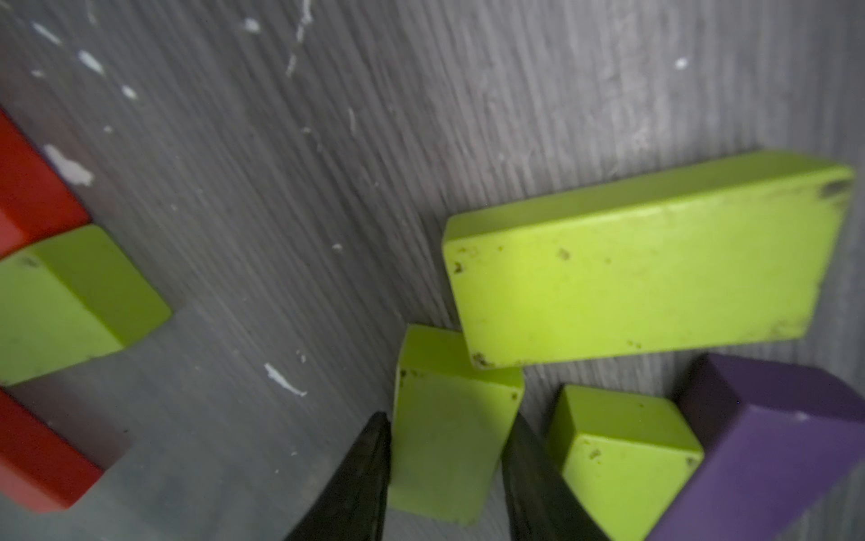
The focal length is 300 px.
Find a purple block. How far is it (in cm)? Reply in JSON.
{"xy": [776, 418], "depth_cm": 6.3}
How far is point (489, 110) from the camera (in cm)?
5.9
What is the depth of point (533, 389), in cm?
8.8
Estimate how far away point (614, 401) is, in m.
0.081
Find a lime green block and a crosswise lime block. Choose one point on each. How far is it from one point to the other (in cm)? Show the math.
Lime green block: at (454, 404), depth: about 7.4 cm
Crosswise lime block: at (626, 451), depth: about 7.3 cm
Gap in the image plane: about 4.3 cm
Depth gap = 7.4 - 7.3 = 0.1 cm
Total distance = sqrt(gap in the image plane^2 + depth gap^2) = sqrt(4.3^2 + 0.1^2) = 4.3 cm
